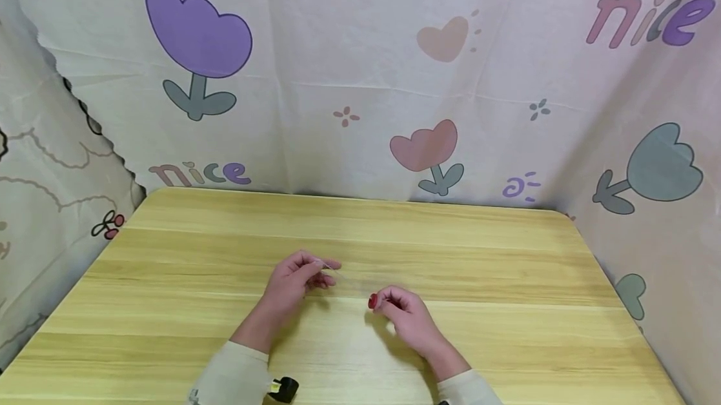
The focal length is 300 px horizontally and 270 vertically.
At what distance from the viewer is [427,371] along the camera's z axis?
17.77 inches

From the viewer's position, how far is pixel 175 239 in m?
0.614

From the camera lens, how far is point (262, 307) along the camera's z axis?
16.19 inches

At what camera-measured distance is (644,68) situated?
19.18 inches

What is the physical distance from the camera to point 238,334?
15.61 inches

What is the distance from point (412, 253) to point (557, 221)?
0.415m

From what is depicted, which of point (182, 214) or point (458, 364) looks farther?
point (182, 214)

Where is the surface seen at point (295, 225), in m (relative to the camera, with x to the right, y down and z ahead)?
(-0.137, 0.055, 0.645)

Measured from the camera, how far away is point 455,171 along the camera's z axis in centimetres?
68.9

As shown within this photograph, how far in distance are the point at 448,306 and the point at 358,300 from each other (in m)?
0.165

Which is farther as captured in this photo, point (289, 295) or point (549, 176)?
point (549, 176)

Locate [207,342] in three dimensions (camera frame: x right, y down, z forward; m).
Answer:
(-0.233, 0.238, 0.471)

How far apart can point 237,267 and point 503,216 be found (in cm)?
61.3

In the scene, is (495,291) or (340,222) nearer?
(495,291)

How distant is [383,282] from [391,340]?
113 millimetres

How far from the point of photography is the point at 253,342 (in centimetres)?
39.5

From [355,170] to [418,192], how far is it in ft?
0.560

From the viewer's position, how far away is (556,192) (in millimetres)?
723

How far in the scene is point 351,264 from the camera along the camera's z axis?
58.1cm

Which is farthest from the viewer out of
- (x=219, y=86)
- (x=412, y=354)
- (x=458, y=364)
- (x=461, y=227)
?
(x=461, y=227)

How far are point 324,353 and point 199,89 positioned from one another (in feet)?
1.752

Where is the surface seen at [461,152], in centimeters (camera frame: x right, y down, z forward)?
(22.4, -12.3, 64.9)

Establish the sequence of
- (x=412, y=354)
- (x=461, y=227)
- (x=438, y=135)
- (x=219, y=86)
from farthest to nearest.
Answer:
(x=461, y=227) > (x=438, y=135) > (x=219, y=86) > (x=412, y=354)
